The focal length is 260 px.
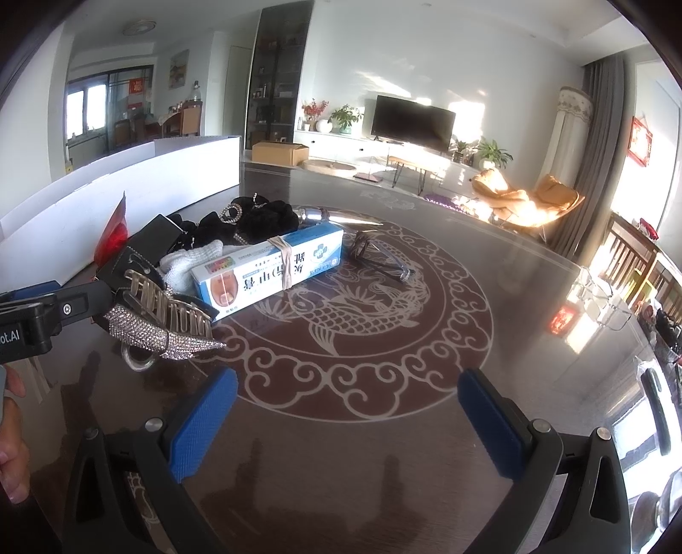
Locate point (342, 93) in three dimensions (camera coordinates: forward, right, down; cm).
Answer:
(240.5, -3.8, -229.1)

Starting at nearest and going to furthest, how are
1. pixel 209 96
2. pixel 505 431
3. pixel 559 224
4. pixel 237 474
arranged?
pixel 505 431 → pixel 237 474 → pixel 559 224 → pixel 209 96

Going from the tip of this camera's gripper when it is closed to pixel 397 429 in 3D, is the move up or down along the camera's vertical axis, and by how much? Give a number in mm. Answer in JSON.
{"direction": "down", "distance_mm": 49}

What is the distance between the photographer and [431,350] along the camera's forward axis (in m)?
0.202

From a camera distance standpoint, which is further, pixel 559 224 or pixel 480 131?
pixel 480 131

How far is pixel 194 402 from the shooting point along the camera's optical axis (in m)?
0.072

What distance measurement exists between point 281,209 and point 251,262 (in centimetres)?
12.7

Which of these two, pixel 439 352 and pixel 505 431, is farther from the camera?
pixel 439 352

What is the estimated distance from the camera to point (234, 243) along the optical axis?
0.243 m

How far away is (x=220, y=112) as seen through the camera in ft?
10.449

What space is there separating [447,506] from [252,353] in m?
0.164

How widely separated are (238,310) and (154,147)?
0.576 metres

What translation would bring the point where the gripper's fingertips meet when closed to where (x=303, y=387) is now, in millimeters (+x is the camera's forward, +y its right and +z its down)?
(33, -28, 25)

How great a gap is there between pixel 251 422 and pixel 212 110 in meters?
4.659

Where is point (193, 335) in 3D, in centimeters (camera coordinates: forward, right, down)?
(14.8, -9.8, 2.7)

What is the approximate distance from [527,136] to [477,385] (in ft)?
10.103

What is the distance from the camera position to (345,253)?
0.980 ft

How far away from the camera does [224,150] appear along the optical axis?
0.374 meters

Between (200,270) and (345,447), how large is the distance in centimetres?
15.5

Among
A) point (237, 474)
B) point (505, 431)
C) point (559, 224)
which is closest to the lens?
point (505, 431)

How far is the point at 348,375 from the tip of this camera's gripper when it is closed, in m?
0.049

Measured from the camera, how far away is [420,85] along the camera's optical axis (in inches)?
82.18

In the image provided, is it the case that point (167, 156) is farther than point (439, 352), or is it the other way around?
point (167, 156)

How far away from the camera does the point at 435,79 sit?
1.985 meters

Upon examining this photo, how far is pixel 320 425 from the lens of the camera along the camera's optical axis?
14.3 centimetres

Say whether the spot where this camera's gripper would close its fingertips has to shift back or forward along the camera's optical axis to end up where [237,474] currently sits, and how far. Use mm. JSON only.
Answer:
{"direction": "back", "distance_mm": 19}

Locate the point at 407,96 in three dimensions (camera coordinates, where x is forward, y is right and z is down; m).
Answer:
(2.209, 0.672, -2.113)
